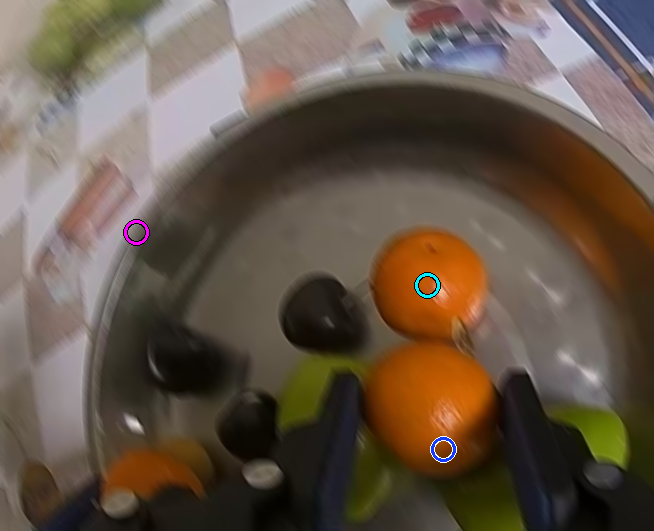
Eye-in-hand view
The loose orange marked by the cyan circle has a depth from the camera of 14.0 centimeters.
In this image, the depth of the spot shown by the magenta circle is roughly 19.8 centimeters.
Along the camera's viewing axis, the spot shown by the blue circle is 10.5 centimeters out.
